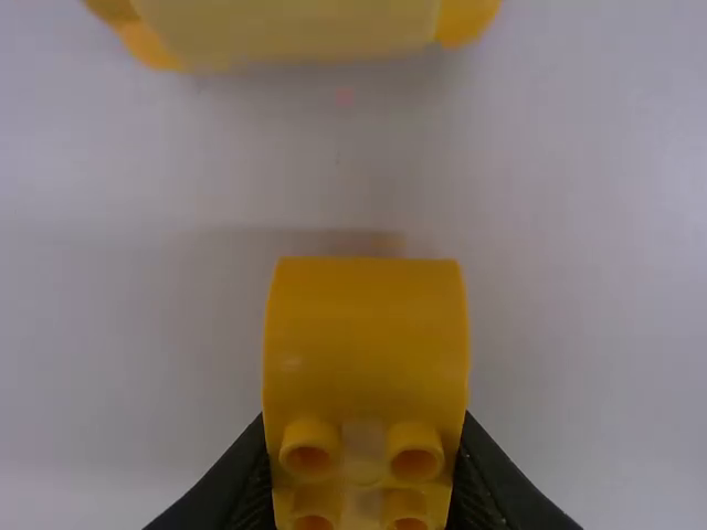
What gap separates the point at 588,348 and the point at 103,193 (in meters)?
0.109

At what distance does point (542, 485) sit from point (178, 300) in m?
0.103

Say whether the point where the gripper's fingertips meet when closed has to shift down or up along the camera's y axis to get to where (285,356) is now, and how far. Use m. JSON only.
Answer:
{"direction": "up", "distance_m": 0.021}

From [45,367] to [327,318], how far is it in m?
0.082

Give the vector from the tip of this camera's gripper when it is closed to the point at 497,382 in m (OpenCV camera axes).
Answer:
(0.031, -0.008, 0.006)

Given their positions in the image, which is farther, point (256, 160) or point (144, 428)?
point (144, 428)

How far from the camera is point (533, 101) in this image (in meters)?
0.078

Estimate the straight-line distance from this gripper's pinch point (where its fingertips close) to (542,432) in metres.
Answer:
0.046

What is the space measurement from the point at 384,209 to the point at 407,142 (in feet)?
0.044

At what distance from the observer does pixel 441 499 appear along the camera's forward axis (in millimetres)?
77

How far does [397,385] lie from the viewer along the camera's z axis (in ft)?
0.223

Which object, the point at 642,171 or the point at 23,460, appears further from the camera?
the point at 23,460

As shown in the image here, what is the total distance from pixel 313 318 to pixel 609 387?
76 mm

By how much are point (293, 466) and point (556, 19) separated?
0.087 m

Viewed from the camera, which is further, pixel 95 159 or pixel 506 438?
pixel 506 438

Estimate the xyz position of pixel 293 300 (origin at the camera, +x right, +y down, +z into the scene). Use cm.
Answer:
(-1.1, 0.5, 7.1)

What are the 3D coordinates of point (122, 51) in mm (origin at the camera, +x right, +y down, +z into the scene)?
(-44, -39, 77)

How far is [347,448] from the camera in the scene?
71 mm

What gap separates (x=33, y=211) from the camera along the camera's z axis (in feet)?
0.293

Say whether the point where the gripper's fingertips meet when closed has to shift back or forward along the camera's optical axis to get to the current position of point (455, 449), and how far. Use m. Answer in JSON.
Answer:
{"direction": "back", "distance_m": 0.023}

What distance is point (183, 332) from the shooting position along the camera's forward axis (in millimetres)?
99

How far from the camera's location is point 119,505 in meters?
0.121

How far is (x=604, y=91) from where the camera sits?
0.252 ft

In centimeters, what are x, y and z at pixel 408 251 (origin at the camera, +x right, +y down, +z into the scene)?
(0.9, -0.4, 9.0)

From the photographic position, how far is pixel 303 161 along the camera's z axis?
8.3cm
